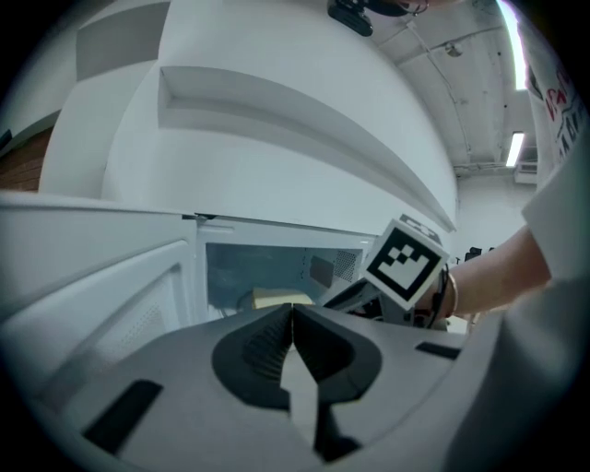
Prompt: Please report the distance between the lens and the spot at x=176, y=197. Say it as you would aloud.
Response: thirty-seven centimetres

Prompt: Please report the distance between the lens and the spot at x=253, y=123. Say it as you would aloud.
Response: forty-five centimetres

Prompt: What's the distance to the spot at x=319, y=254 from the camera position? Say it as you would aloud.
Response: forty centimetres

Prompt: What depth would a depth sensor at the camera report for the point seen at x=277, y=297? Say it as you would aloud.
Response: thirty centimetres

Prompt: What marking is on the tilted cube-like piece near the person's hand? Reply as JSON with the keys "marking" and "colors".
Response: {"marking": "square fiducial-style pattern", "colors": ["black", "white"]}

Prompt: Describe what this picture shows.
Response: A fisheye view from a gripper shows its dark fingers in front of an open white appliance, with a person's arm and another device on the right and a white wall and ceiling lights behind.

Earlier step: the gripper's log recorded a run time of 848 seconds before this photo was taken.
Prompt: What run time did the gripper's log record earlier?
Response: 848 seconds

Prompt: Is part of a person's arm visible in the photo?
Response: Yes, on the right.

